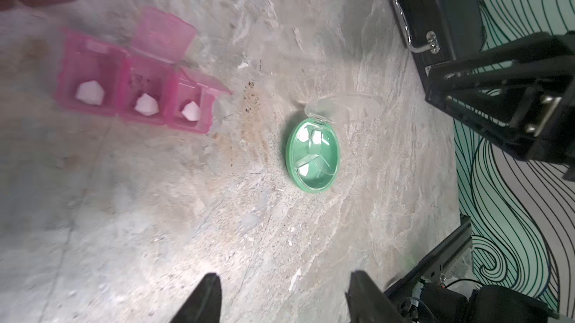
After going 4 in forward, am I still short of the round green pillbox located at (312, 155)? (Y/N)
Y
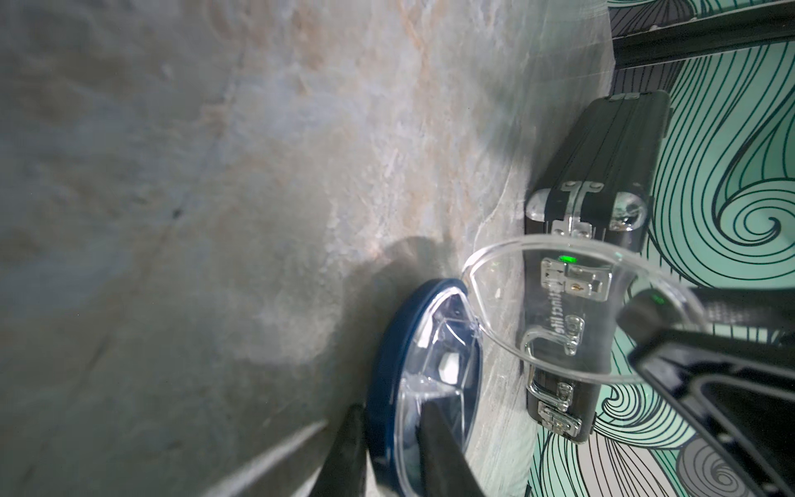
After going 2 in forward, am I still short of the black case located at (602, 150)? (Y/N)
Y
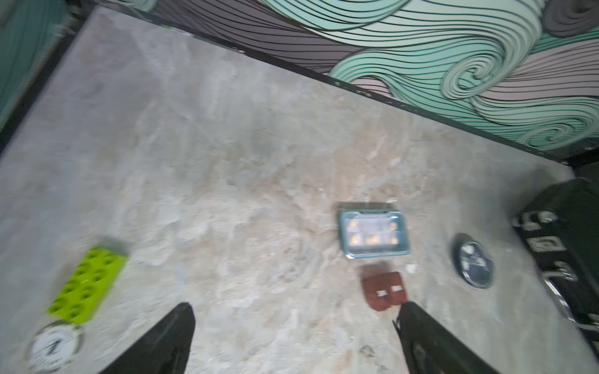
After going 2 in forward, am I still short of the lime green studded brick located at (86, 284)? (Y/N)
Y
